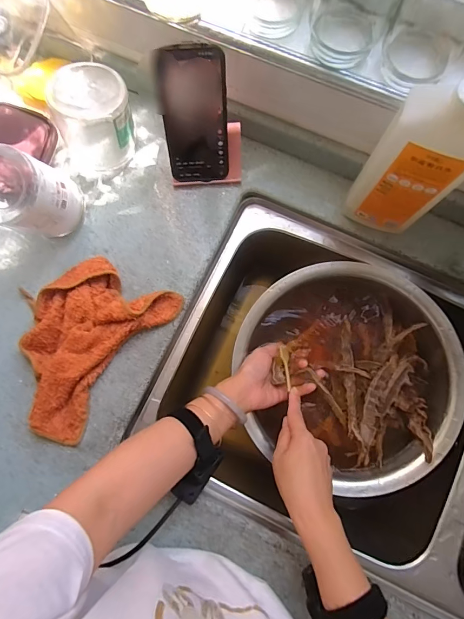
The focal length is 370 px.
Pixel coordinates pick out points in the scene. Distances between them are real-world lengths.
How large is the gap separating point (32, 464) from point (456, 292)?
0.61m

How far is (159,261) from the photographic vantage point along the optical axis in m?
0.50

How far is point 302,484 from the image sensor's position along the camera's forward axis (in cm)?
39.9

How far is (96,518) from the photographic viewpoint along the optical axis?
0.31m

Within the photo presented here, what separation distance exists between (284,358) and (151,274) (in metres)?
0.22

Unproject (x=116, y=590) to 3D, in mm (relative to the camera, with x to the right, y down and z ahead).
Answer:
(-91, 222, 300)

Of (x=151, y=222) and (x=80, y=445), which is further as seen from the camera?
(x=151, y=222)

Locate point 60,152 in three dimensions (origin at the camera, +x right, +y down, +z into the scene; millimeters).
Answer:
(-249, -228, 529)

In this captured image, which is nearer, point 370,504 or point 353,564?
point 353,564

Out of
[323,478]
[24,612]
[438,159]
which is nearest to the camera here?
[24,612]

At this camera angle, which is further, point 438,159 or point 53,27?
point 53,27

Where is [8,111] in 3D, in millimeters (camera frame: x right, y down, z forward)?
(-309, -274, 501)

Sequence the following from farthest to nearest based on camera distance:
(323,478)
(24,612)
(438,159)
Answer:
(323,478), (438,159), (24,612)

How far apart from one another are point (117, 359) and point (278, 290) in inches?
9.40

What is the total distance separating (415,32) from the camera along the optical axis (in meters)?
0.38

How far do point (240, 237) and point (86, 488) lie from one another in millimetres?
361

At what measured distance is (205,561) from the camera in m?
0.40

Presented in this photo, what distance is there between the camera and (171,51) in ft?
1.28

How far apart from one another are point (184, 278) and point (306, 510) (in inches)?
11.99

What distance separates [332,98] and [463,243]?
265mm

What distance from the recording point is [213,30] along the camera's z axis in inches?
16.32

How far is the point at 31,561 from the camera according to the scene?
25.1 centimetres

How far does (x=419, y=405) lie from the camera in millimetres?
513
